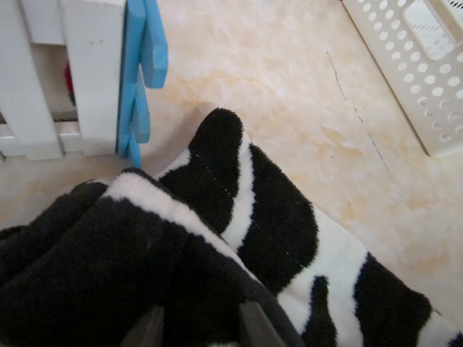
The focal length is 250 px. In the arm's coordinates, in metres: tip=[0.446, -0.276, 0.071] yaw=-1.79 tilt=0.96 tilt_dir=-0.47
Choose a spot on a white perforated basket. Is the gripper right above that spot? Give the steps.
White perforated basket: at (456, 25)
Spot straight below the gripper: (165, 315)
Offset right in the image ≈ 0.249 m
Offset up in the image ≈ 0.229 m
Image right, in the arm's axes = (cos(yaw), sin(yaw)) = (cos(-1.79), sin(-1.79)) = (-0.217, -0.976)
Image up, in the arm's axes = (-sin(yaw), cos(yaw)) = (0.976, -0.217)
Move = offset right * image right + offset up * image up = 0.249 * (-0.217, -0.976) + 0.229 * (0.976, -0.217) = (0.169, -0.293) m
New position = tip + move = (0.446, -0.276) + (0.169, -0.293) = (0.615, -0.569) m
Length of the move = sqrt(0.169^2 + (-0.293)^2) = 0.338 m
Lined up (within 0.02 m)? 0.338 >= 0.02, so no
